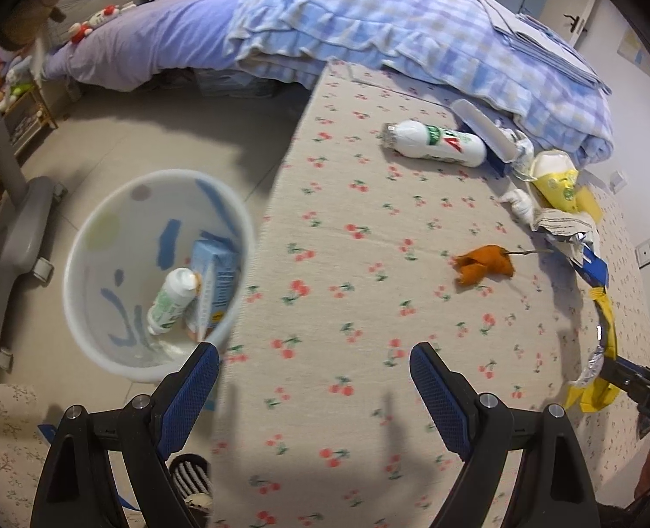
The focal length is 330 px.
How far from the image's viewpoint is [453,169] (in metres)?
0.254

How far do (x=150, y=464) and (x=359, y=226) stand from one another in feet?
0.637

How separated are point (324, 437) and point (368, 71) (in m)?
0.421

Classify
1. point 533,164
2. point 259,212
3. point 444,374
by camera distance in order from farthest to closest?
point 259,212
point 533,164
point 444,374

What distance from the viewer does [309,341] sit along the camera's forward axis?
0.535ft

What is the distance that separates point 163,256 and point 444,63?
18.45 inches

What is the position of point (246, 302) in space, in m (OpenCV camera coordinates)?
(-0.051, 0.025, 0.168)

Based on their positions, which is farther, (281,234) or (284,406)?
(281,234)

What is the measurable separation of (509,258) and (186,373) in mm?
245

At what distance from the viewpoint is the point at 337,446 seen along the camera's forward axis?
136 mm

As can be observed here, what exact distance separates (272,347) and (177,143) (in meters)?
0.747

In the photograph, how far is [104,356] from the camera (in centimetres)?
14.1

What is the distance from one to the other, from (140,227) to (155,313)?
0.345ft

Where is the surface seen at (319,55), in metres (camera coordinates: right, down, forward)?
(-0.005, -0.332, 0.332)

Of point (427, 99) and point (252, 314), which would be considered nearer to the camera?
point (252, 314)

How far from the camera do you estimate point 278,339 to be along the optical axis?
0.161 metres

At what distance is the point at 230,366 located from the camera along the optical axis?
14.8cm

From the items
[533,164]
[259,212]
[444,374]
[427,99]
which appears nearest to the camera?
[444,374]

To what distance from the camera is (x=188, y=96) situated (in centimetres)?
75.0

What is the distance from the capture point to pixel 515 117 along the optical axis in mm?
276

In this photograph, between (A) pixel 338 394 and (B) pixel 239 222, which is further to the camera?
(B) pixel 239 222

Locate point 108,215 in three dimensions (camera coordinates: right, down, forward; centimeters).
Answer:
(-21.1, -5.0, 19.7)

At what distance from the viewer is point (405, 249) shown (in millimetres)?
201
